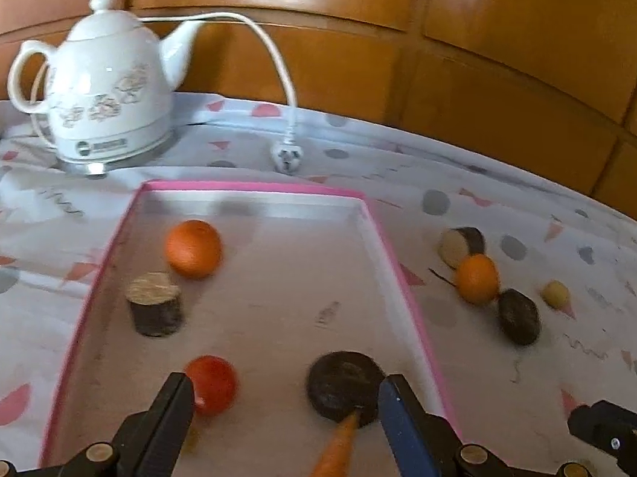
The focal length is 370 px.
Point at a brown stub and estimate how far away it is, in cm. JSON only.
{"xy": [156, 304], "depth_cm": 19.6}
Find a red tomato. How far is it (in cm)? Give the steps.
Location: (214, 384)
Edge pixels: (206, 355), (222, 414)
Size in pixels = √((222 − 206)² + (414 − 355)²) = 61 px
Actual size ≈ 3.0 cm
Distance from the camera = focal length × actual size / size in pixels = 370 × 3.0 / 61 = 18.2 cm
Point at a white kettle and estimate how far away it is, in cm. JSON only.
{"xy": [110, 96], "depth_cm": 30.2}
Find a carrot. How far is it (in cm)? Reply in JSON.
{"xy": [328, 476], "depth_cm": 14.2}
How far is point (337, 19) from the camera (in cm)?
37.9
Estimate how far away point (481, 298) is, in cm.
25.8
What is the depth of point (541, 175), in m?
0.46
